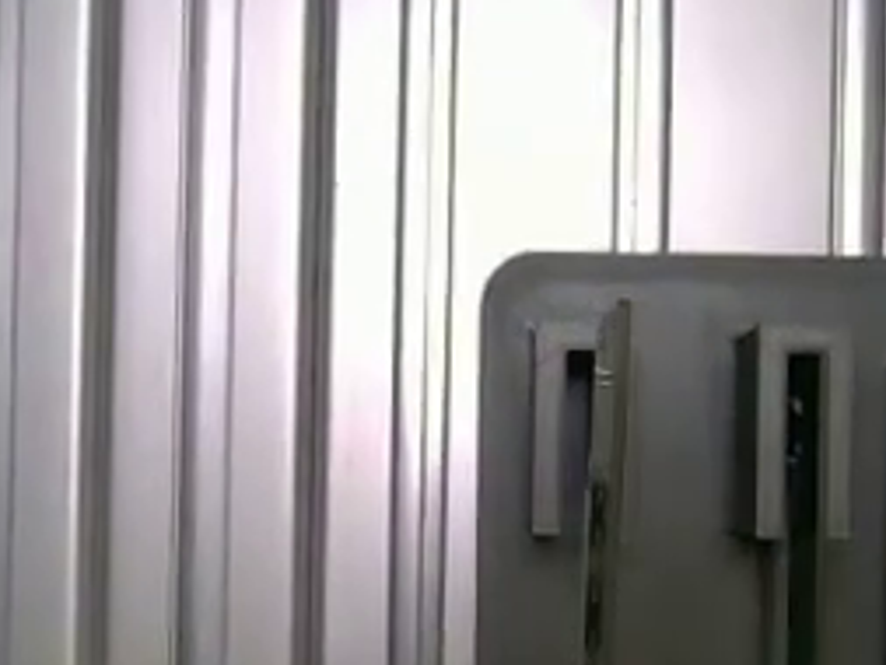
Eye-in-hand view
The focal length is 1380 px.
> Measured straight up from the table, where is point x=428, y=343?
It's 0.0 cm up.
